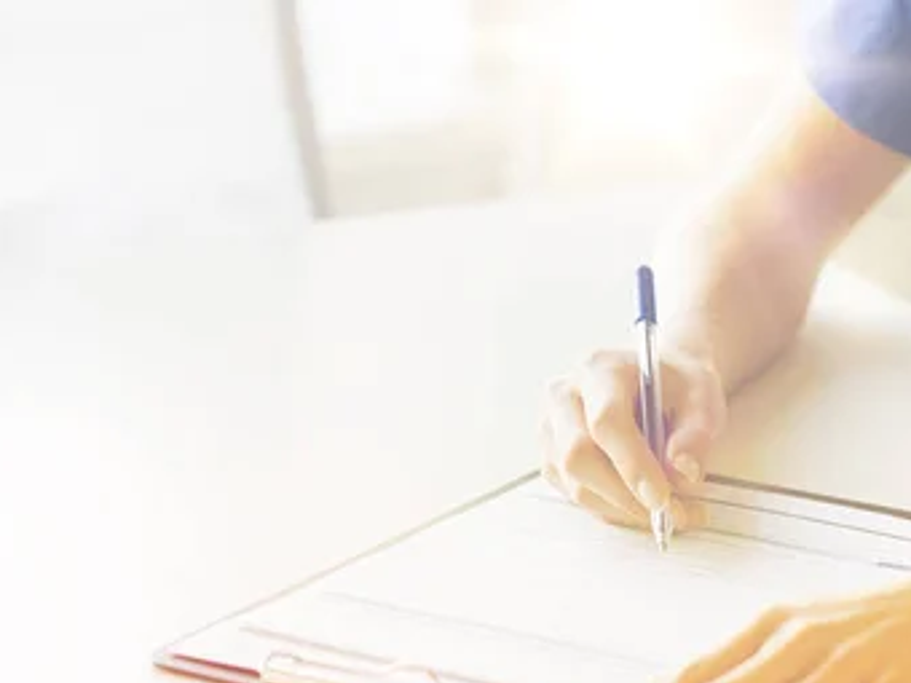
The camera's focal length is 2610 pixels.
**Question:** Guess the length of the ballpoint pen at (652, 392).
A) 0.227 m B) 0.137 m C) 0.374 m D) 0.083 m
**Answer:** B

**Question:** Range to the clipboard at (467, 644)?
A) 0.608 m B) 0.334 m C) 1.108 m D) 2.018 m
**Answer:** C

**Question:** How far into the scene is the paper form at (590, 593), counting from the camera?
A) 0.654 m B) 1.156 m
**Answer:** B

